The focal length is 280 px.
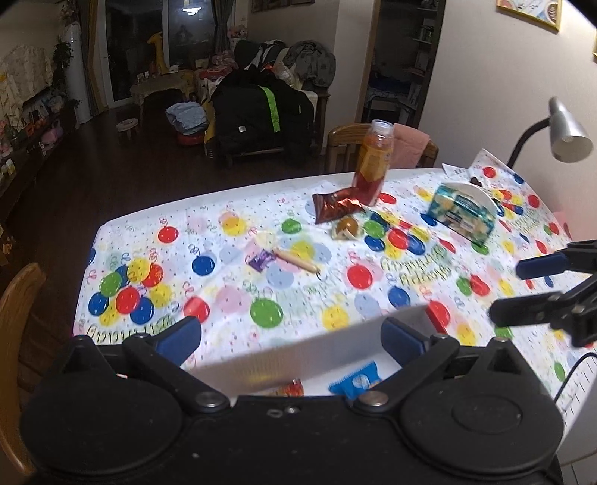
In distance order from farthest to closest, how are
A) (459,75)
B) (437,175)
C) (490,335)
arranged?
(459,75) → (437,175) → (490,335)

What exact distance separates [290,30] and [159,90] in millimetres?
1596

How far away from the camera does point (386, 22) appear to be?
2832 mm

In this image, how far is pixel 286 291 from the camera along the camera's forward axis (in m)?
0.43

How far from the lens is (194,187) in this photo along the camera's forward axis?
6.063ft

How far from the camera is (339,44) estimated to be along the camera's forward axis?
5.431 feet

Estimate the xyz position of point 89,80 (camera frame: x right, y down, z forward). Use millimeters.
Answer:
(-3178, -2710, 2804)

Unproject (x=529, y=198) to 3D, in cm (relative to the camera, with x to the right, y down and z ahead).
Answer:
(75.3, -17.6, 63.4)

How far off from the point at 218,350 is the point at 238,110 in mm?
1731

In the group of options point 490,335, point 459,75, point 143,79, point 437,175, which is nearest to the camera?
point 490,335

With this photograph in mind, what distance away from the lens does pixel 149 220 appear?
518 millimetres

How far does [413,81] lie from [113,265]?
3.60 metres

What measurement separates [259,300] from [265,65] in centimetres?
274.4

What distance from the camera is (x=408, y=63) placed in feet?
9.37

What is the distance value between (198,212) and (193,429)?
0.54 metres

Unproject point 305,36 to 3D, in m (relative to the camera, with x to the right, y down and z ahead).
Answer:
(0.110, -2.010, 1.990)

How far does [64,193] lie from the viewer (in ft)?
5.83

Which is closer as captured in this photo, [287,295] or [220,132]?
[287,295]

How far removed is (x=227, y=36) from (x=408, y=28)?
2.84 meters

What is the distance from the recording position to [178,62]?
349.9cm

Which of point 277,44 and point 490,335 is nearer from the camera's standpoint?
point 490,335

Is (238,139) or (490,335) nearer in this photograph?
(490,335)

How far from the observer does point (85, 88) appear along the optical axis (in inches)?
112.09
